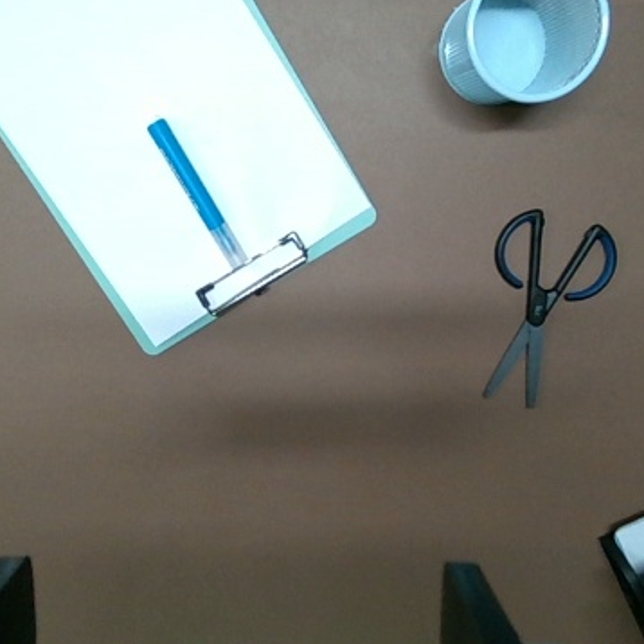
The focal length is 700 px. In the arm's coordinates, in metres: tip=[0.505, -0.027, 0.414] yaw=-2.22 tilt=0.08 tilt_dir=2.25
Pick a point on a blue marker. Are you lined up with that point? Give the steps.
Blue marker: pixel (161, 130)
Spot straight below the gripper: (281, 303)
Error right in the picture ~ -0.091 m
Error up in the picture ~ 0.138 m
Picture right, in the arm's axes = (cos(yaw), sin(yaw)) = (cos(-2.22), sin(-2.22)) = (-0.605, -0.797)
Picture up, in the arm's axes = (-sin(yaw), cos(yaw)) = (0.797, -0.605)
Move = error right * picture right + error up * picture up = -0.091 * (-0.605, -0.797) + 0.138 * (0.797, -0.605) = (0.165, -0.011) m
New position = tip + move = (0.505, -0.027) + (0.165, -0.011) = (0.670, -0.038) m
Distance to move = sqrt(0.165**2 + (-0.011)**2) = 0.165 m
Lined up (within 0.02 m)? 0.165 >= 0.02, so no
